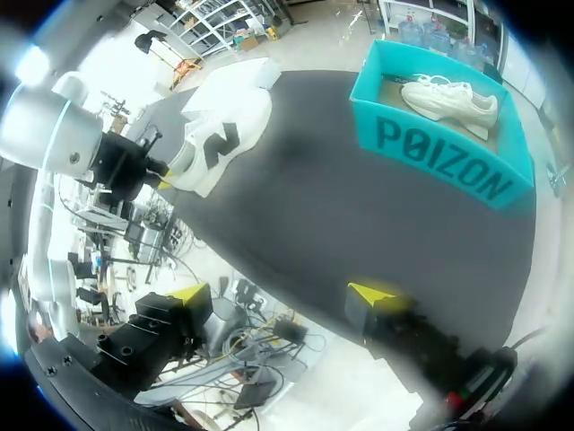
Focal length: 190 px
Ranking the spot at (234, 105) and the spot at (278, 216) by depth, the farther comes out as the spot at (278, 216).
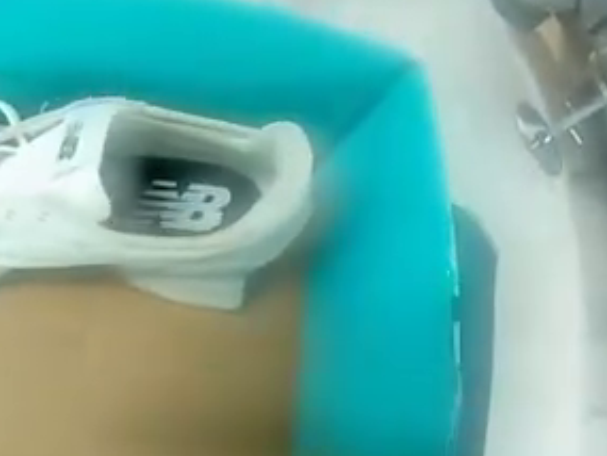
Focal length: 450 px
Ranking the spot at (333, 263) and the spot at (435, 52) by depth, the farther comes out as the spot at (435, 52).
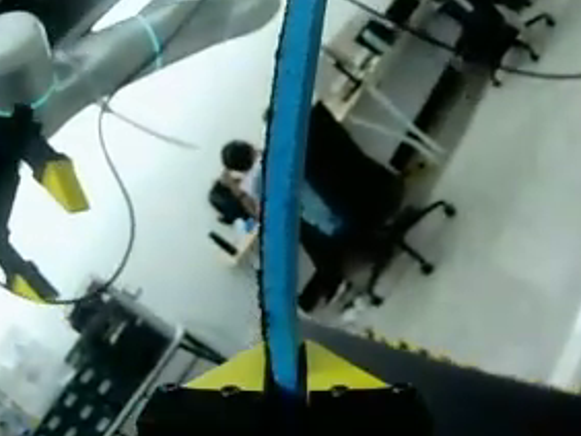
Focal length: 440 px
Ranking the spot at (95, 66) and the spot at (7, 301) by depth, the farther comes out as the spot at (7, 301).
